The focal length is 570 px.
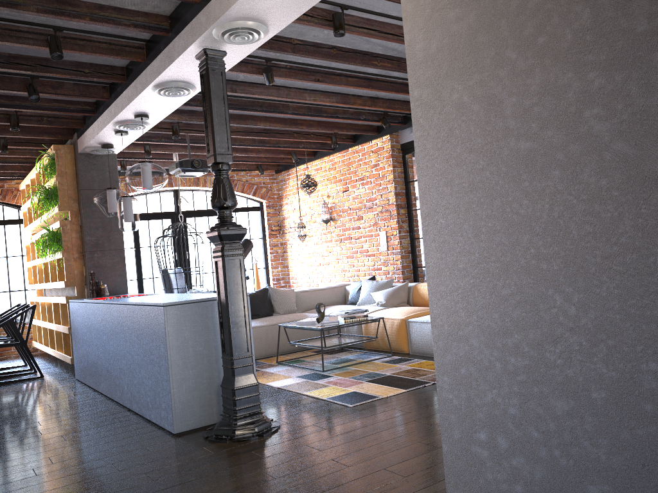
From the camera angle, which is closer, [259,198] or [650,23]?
[650,23]

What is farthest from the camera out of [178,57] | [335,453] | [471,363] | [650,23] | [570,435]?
[178,57]

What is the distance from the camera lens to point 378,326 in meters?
5.59

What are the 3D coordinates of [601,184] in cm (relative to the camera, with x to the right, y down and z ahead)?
(70, -17, 146)

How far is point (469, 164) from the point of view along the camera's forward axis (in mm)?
1802

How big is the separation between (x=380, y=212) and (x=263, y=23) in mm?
4580

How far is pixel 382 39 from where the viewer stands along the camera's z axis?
421 cm

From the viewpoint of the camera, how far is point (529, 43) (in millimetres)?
1601

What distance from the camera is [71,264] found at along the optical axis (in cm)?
619

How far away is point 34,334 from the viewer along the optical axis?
8.43m

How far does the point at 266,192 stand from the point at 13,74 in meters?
5.40

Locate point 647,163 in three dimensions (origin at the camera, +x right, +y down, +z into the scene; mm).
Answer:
(761, -208, 1362)

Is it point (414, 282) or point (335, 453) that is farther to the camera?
point (414, 282)

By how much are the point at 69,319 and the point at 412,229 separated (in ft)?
13.9

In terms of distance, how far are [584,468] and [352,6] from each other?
10.8 feet

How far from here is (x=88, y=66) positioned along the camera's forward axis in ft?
14.6

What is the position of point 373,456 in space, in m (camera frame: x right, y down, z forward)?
(0.22, 1.05, 2.90)

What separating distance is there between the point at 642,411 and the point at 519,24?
109 centimetres

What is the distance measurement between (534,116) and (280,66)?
3.61m

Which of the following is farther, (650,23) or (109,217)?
(109,217)

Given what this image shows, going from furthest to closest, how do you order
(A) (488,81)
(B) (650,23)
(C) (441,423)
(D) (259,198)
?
1. (D) (259,198)
2. (C) (441,423)
3. (A) (488,81)
4. (B) (650,23)

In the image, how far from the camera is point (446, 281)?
1.92 metres

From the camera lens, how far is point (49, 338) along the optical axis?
7265mm
